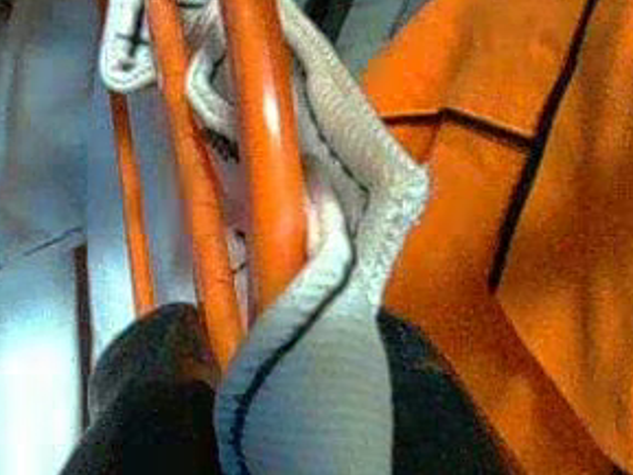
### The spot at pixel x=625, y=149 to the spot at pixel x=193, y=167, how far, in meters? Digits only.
0.165

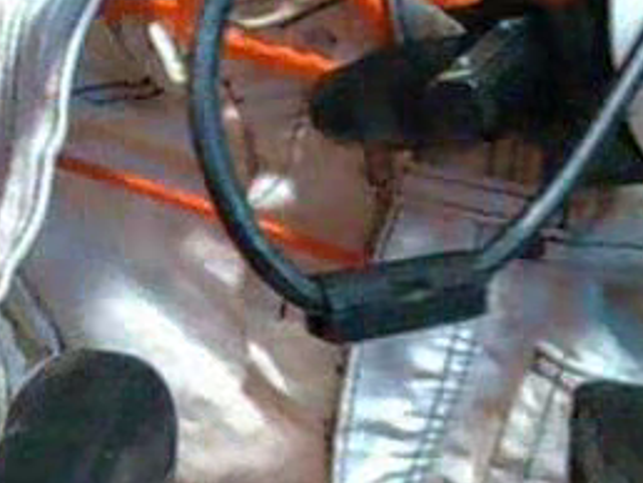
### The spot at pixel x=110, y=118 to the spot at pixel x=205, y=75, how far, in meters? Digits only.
0.157

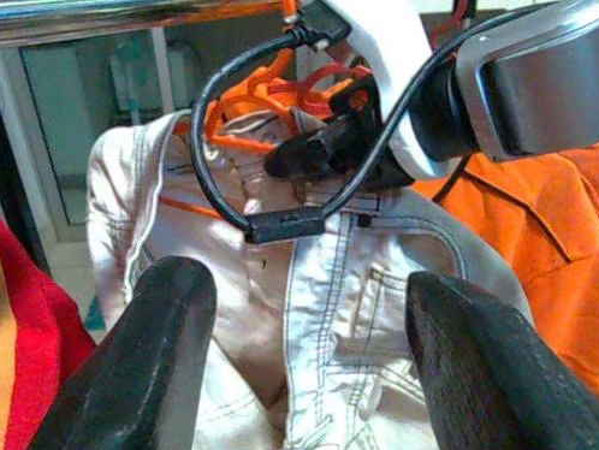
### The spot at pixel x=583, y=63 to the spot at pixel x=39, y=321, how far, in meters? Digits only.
0.309

